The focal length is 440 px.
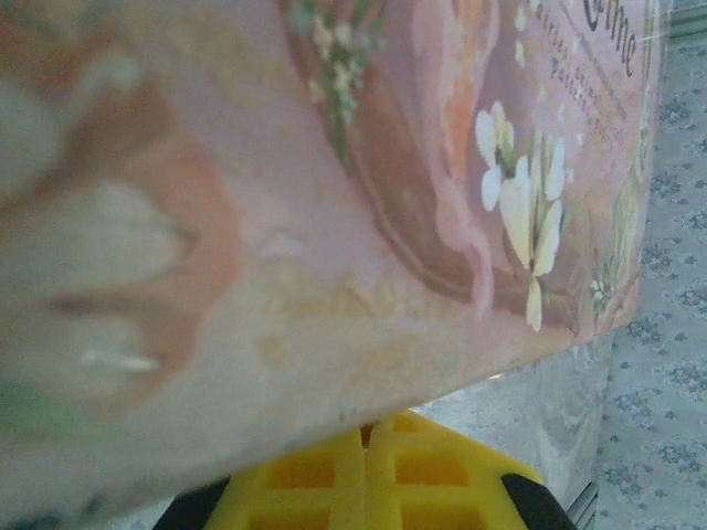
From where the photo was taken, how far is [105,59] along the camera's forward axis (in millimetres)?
40

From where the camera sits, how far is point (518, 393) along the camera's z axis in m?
0.331

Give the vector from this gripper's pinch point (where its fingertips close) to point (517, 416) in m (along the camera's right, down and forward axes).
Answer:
(0.122, 0.083, 0.243)

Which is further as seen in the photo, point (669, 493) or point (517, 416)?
point (669, 493)

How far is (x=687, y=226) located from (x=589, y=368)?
0.309 metres

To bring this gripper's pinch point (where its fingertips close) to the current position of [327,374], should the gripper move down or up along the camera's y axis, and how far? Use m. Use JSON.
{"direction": "up", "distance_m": 0.020}

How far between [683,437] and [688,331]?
15.3 cm

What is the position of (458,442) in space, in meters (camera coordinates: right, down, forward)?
(0.017, 0.030, 0.072)

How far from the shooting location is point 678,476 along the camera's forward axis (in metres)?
0.620

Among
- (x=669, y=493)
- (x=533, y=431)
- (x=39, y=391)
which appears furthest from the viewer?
(x=669, y=493)

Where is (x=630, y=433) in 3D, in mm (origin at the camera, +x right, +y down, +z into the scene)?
(419, 259, 662)

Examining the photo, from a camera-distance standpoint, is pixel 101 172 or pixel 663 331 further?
pixel 663 331

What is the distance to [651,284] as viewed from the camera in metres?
0.668

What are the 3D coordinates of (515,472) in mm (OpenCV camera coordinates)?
(23, 30, 63)

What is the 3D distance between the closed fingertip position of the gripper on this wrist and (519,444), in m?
0.306

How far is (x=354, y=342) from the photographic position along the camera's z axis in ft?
0.204

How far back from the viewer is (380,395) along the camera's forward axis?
0.068m

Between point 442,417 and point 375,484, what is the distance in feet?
0.618

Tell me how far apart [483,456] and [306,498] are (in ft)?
0.093

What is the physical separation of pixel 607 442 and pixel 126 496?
0.801 meters

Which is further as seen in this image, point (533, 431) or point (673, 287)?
point (673, 287)

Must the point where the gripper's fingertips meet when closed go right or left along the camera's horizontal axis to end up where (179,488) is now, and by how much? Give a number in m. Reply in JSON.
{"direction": "left", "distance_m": 0.021}

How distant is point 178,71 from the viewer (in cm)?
4.3

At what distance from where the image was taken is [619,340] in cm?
68.5

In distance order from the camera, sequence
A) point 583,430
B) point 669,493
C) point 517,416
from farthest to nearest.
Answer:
1. point 669,493
2. point 583,430
3. point 517,416

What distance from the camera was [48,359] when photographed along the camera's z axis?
0.039 meters

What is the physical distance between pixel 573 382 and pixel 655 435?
0.298 m
